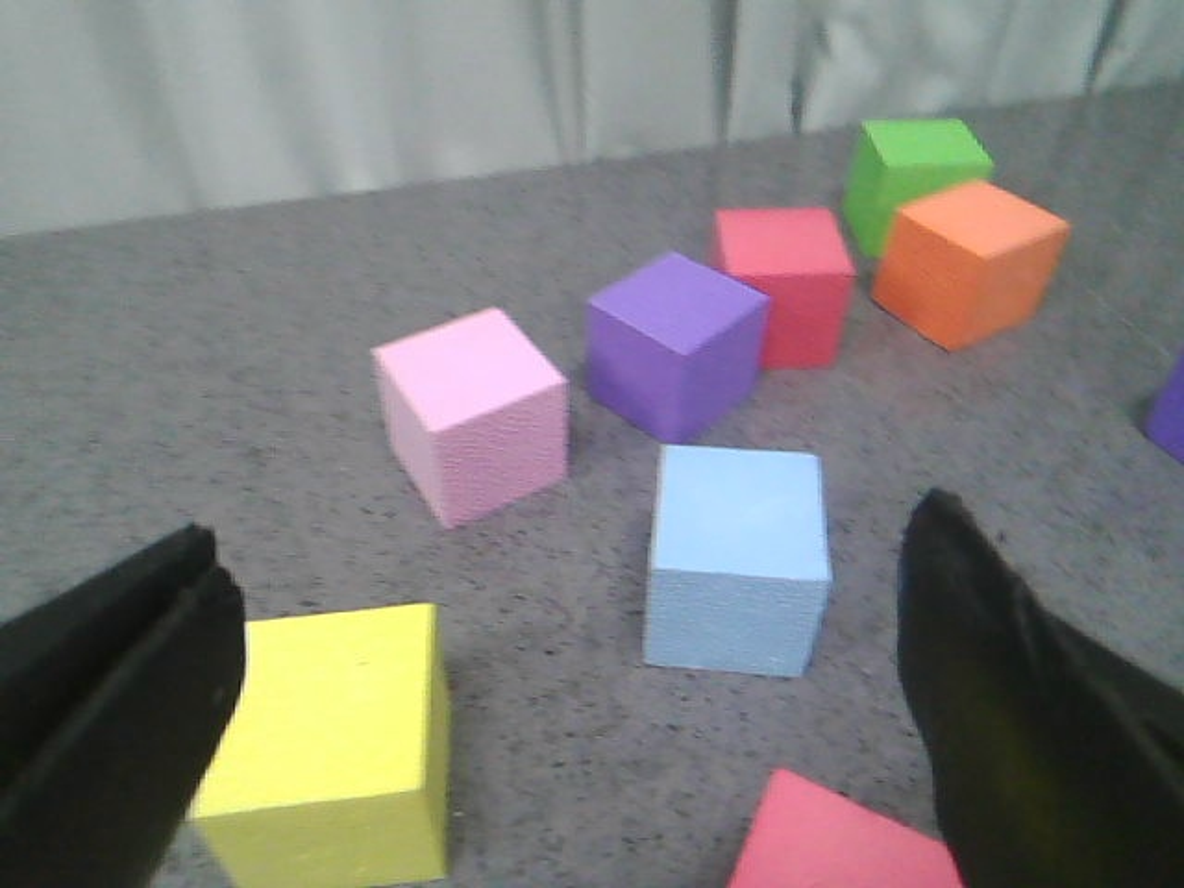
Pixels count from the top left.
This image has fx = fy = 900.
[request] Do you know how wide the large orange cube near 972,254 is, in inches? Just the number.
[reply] 3.5
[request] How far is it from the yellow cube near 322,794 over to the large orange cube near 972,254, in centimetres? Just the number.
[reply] 37.0
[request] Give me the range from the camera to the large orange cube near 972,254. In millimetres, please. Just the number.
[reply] 444
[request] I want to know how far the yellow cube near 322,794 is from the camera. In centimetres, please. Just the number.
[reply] 24.5
